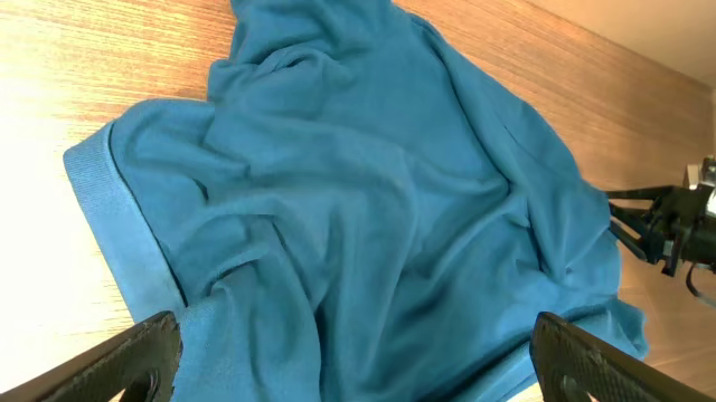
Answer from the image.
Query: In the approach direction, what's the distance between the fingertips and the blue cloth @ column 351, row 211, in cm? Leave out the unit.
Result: 19.6
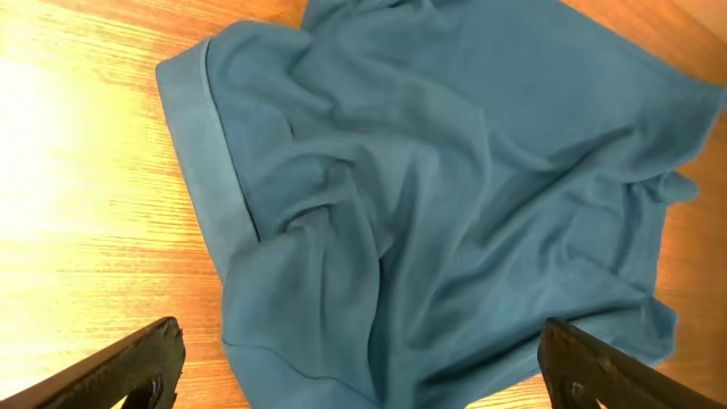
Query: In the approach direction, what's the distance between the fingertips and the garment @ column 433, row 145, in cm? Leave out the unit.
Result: 22.5
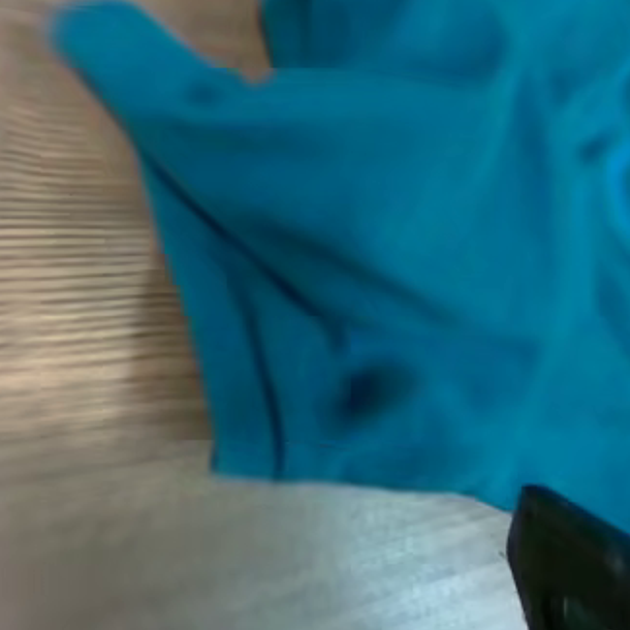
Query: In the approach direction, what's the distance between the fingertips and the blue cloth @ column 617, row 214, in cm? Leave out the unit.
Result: 17.5
